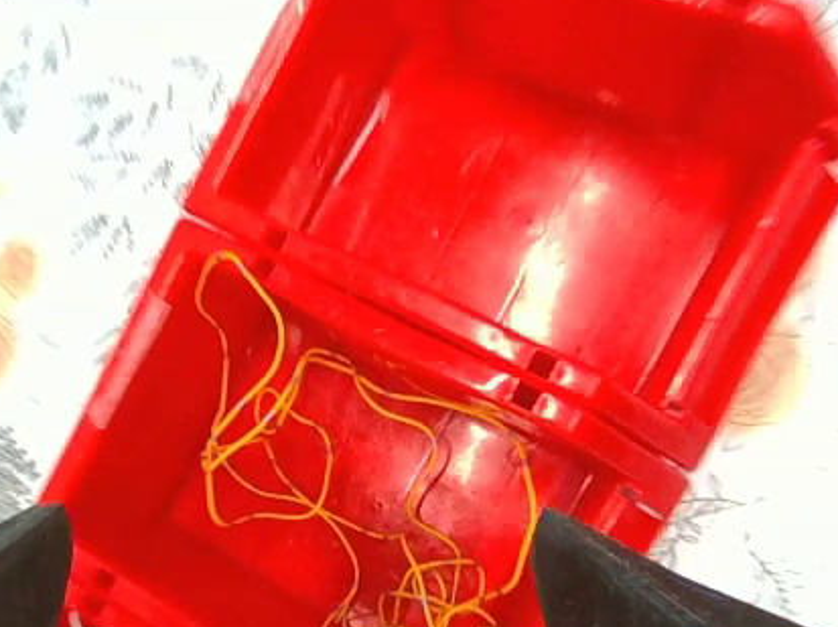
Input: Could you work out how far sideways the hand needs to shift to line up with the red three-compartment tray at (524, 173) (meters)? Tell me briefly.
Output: 0.082 m right, approximately.
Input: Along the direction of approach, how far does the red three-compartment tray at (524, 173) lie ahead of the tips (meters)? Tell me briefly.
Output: Around 0.186 m to go.
